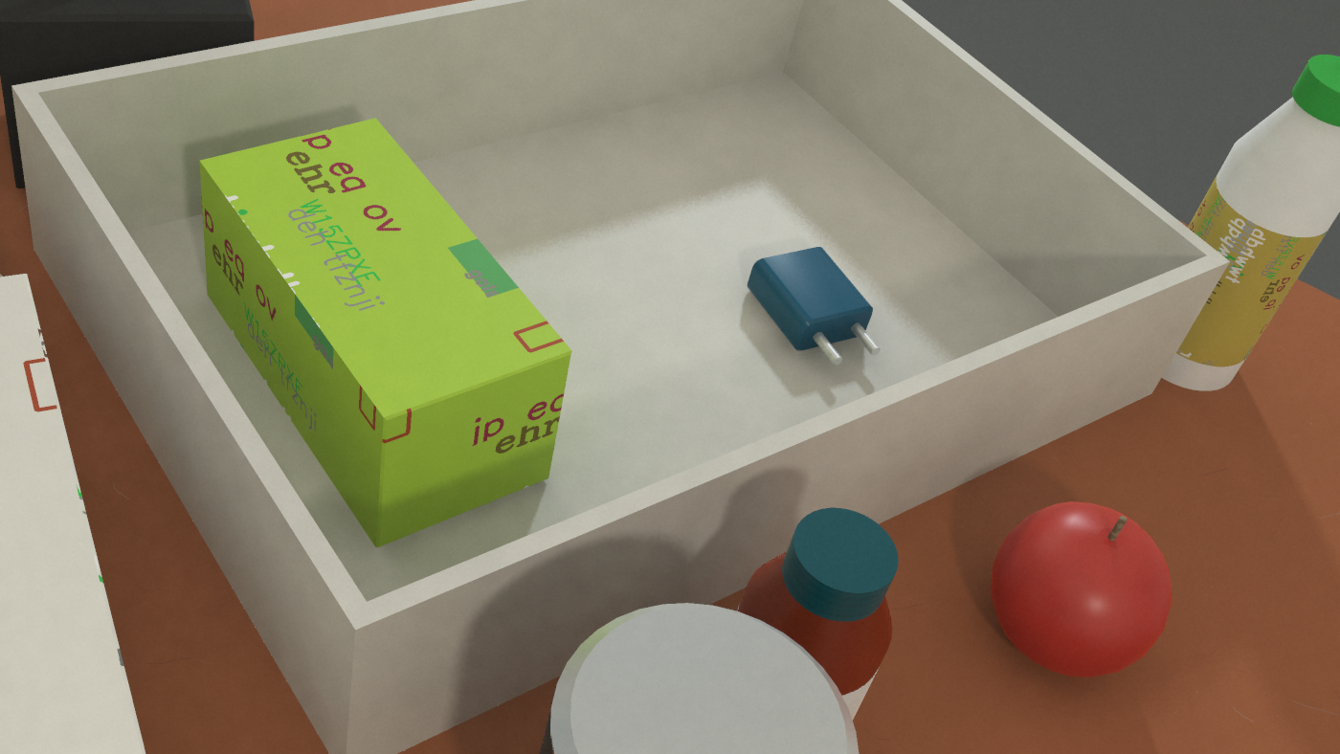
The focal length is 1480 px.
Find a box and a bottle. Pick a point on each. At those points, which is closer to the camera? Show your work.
Box: at (381, 326), depth ≈ 47.9 cm
Bottle: at (1264, 224), depth ≈ 58.4 cm
Depths: 47.9 < 58.4
Closer: box
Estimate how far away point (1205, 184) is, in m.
2.412
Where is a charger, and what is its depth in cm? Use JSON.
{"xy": [812, 300], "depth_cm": 60.5}
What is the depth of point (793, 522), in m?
0.506
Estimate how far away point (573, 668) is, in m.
0.351
